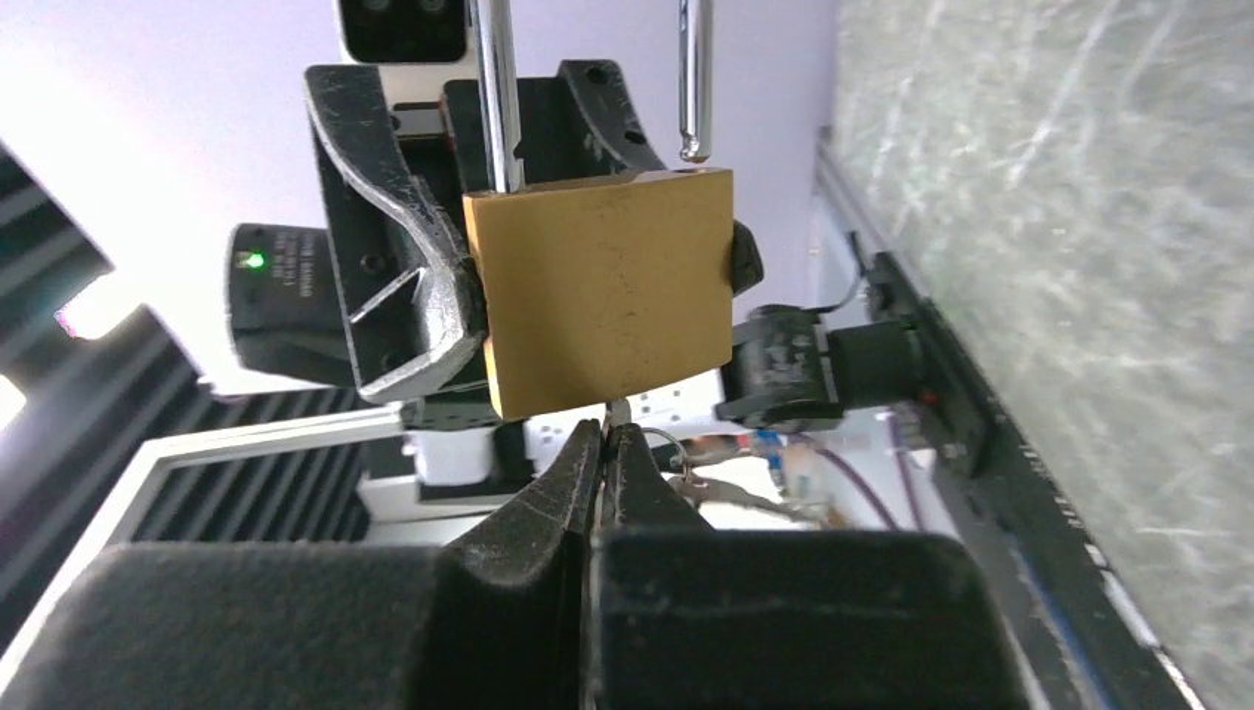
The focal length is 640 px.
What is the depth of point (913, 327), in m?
0.467
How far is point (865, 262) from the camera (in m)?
0.553
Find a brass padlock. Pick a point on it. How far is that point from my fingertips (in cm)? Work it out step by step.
Where the fingertips would meet: pixel (613, 432), depth ≈ 14.9 cm
Brass padlock: pixel (602, 250), depth ≈ 12.7 cm
Forward = object depth − fingertip depth = 12.7 − 14.9 = -2.2 cm
Right of the fingertips ≈ -0.1 cm
Down from the fingertips ≈ -3.9 cm
Distance = √(forward² + right² + down²) = √((-2.2)² + (-0.1)² + (-3.9)²) = 4.5 cm
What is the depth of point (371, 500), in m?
4.093
